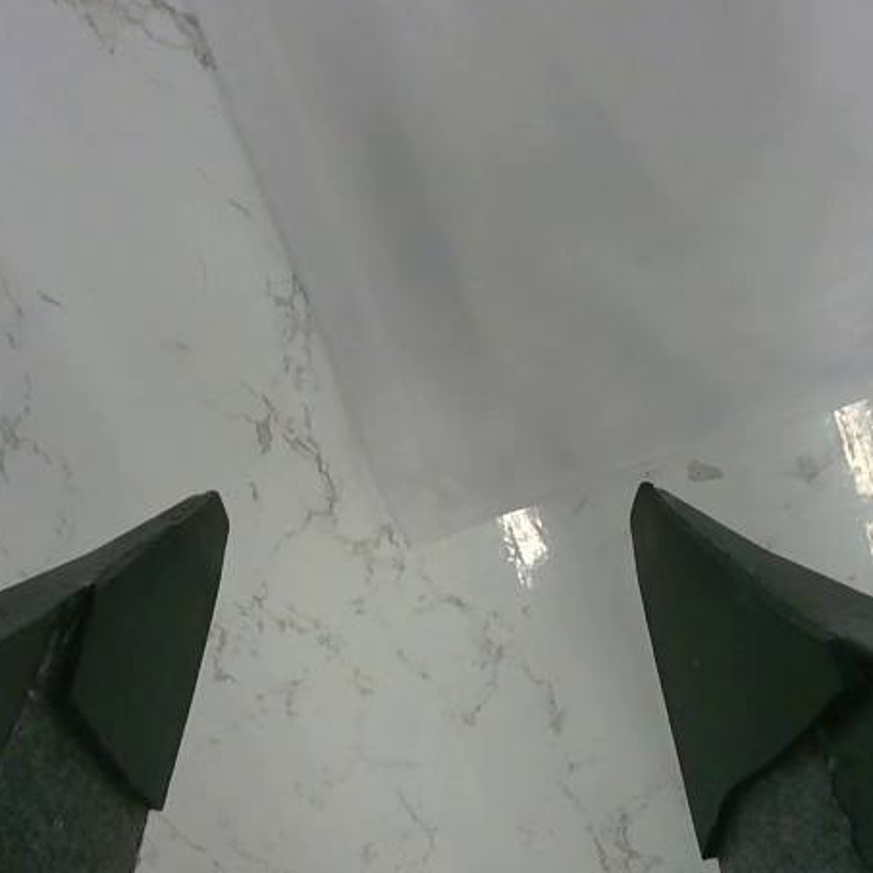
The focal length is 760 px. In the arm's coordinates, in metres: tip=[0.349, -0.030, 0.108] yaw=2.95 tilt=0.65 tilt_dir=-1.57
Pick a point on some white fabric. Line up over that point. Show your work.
White fabric: at (617, 207)
Where the gripper would land: (472, 401)
Error right in the picture ≈ 0.042 m
Error up in the picture ≈ 0.059 m
Picture right, in the arm's axes = (cos(yaw), sin(yaw)) = (cos(2.95), sin(2.95)) = (-0.982, 0.190)
Picture up, in the arm's axes = (-sin(yaw), cos(yaw)) = (-0.190, -0.982)
Move = error right × picture right + error up × picture up = 0.042 × (-0.982, 0.190) + 0.059 × (-0.190, -0.982) = (-0.052, -0.050) m
New position = tip + move = (0.349, -0.030) + (-0.052, -0.050) = (0.297, -0.080) m
Distance to move = √((-0.052)² + (-0.050)²) = 0.072 m
Lined up before the move (within 0.02 m)? 0.072 ≥ 0.02, so no
